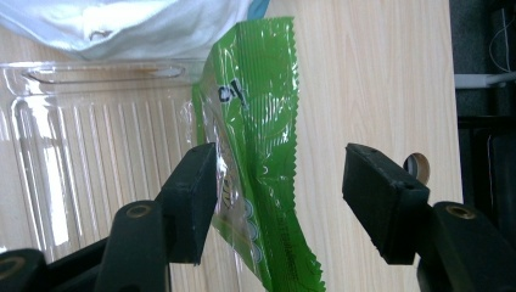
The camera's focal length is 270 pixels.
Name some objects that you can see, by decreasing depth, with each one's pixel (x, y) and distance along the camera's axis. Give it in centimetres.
1. clear plastic tray: [80, 142], 20.4 cm
2. white plastic bag: [89, 29], 14.1 cm
3. green snack bag: [245, 100], 10.2 cm

